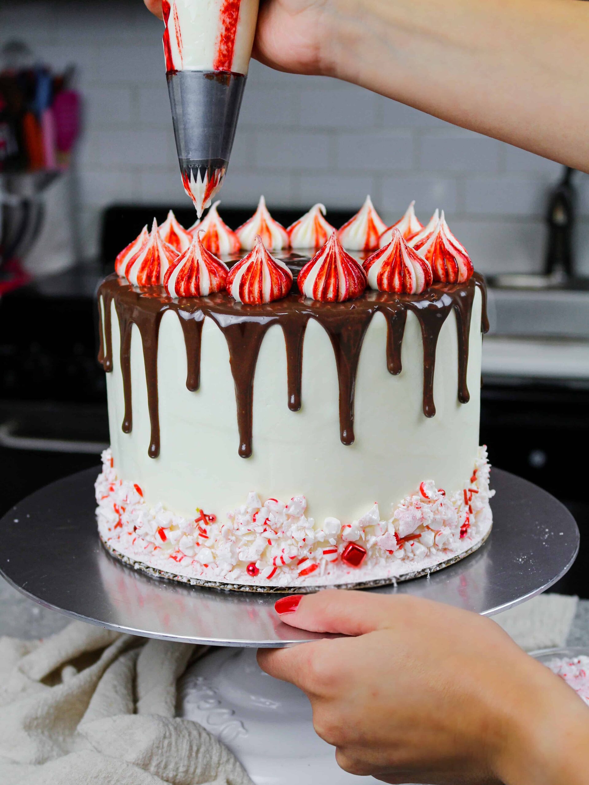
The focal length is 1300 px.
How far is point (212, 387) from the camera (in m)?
0.672
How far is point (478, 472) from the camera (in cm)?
74.7
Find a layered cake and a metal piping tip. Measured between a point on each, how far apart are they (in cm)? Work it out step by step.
Layered cake: pixel (294, 401), depth ≈ 66.2 cm
Metal piping tip: pixel (204, 127), depth ≈ 64.8 cm
Offset across the image ≈ 14.3 cm
Depth offset = 66.2 − 64.8 = 1.4 cm
Total distance = √(offset across the image² + depth offset²) = √(14.3² + 1.4²) = 14.4 cm
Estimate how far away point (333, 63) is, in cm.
69.1
